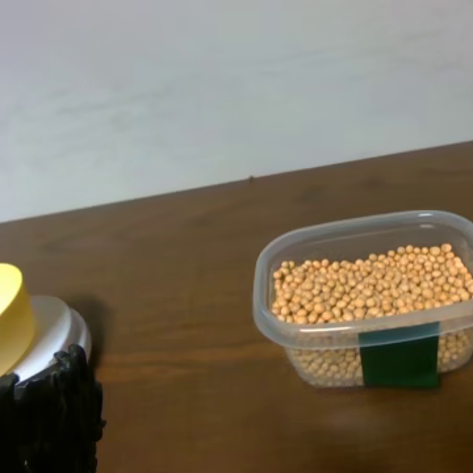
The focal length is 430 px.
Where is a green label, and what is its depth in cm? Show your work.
Pixel: (400, 363)
Opposite edges: (361, 354), (436, 354)
Span in pixels = 436 - 361 = 75 px
Real span ≈ 4.6 cm
Depth = focal length × real span / span in pixels = 430 × 4.6 / 75 = 26.4 cm
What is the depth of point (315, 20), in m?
0.521
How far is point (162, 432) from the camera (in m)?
0.285
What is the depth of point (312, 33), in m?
0.529
